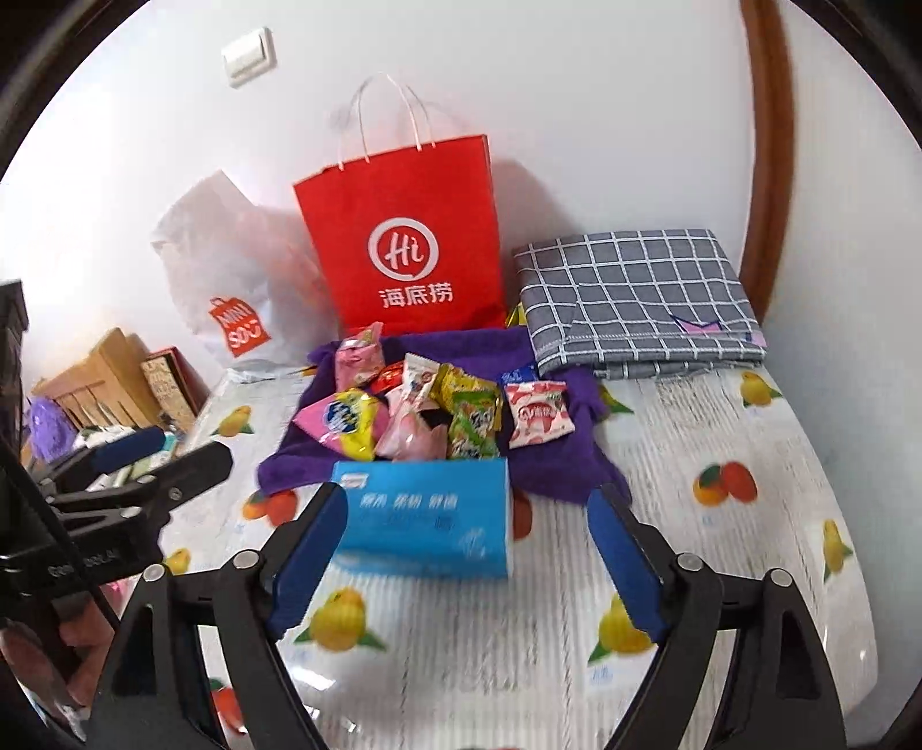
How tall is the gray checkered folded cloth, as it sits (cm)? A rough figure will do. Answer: 11 centimeters
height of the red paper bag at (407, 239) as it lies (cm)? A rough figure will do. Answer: 27 centimeters
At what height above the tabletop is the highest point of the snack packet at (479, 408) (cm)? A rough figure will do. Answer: 7 centimeters
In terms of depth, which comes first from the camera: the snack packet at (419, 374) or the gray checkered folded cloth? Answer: the snack packet
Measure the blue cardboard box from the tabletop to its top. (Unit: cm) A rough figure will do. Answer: 6 centimeters
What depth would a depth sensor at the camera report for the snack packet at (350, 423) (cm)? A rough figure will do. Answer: 35 centimeters
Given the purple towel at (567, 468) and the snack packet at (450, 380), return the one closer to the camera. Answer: the purple towel
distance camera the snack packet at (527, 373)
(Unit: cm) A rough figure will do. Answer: 41 centimeters
